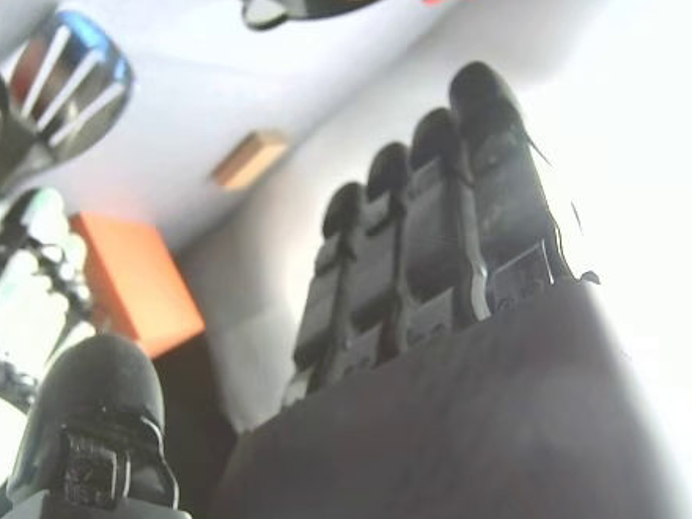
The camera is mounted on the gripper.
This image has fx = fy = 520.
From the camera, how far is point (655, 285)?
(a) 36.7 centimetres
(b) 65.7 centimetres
a
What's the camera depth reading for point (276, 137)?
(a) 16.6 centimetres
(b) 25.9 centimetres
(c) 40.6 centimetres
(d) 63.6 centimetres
c
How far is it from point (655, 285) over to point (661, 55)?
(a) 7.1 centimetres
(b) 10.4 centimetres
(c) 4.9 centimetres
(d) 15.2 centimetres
d
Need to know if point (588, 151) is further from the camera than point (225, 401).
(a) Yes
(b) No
b
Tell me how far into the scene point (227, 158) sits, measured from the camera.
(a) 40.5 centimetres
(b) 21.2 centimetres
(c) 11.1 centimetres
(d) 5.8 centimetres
a
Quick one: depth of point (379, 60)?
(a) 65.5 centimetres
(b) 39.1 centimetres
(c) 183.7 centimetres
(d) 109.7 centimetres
b
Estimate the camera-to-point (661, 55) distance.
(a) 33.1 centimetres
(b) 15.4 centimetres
a
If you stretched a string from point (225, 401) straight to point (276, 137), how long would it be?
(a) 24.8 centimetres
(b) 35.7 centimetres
b
